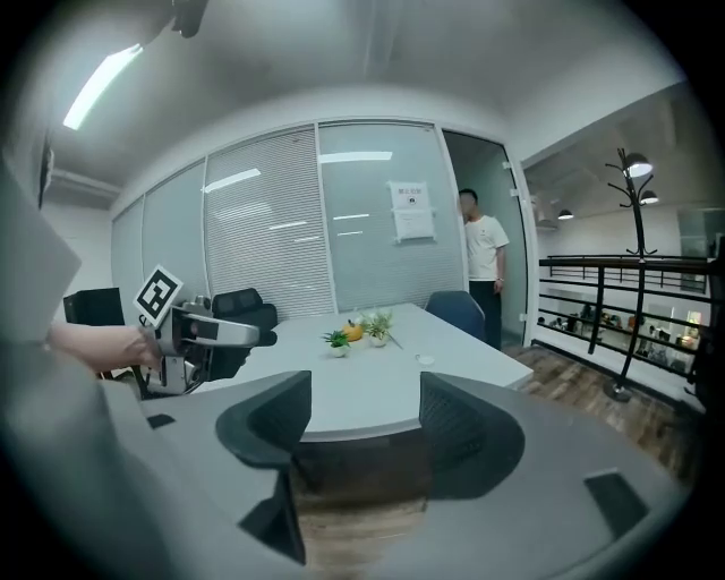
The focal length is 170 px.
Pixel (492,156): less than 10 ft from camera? yep
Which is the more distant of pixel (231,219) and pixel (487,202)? pixel (487,202)
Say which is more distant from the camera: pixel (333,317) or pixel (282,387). pixel (333,317)
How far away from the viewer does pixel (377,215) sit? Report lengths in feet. 4
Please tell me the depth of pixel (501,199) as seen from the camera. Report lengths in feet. 5
